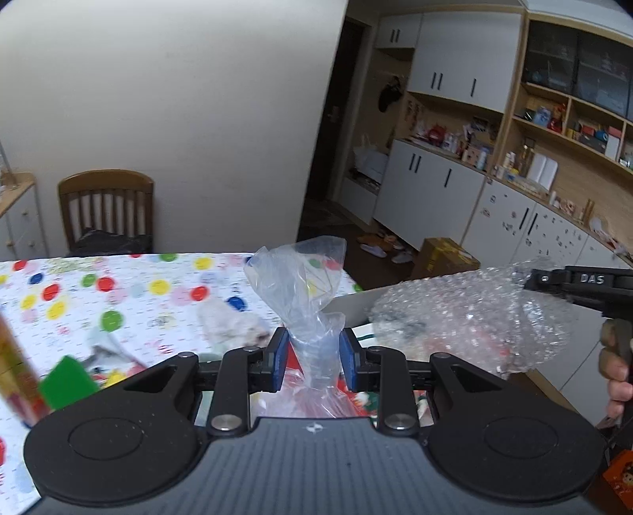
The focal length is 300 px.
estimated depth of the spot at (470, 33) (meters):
1.5
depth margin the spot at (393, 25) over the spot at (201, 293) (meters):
1.6
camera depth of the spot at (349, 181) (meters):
3.0
